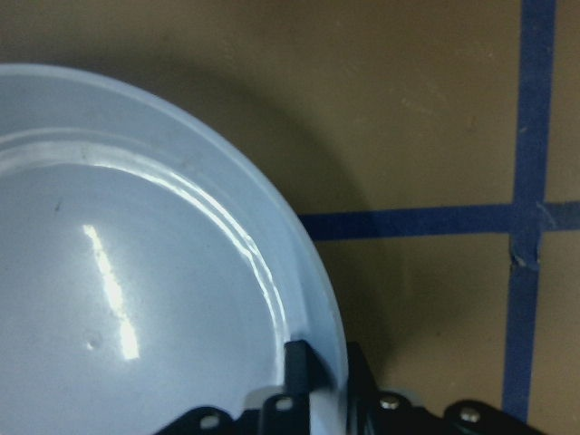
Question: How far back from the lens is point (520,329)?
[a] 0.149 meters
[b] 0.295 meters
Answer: a

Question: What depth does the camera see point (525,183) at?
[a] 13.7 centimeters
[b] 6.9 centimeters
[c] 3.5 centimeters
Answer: a

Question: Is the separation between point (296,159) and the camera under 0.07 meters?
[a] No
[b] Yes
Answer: a

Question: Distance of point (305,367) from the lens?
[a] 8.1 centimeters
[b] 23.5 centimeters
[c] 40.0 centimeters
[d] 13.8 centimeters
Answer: d

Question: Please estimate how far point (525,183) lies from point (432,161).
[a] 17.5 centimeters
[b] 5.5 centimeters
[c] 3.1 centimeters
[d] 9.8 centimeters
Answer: c

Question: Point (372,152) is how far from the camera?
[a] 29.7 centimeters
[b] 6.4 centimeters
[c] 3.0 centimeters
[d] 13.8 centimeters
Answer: d

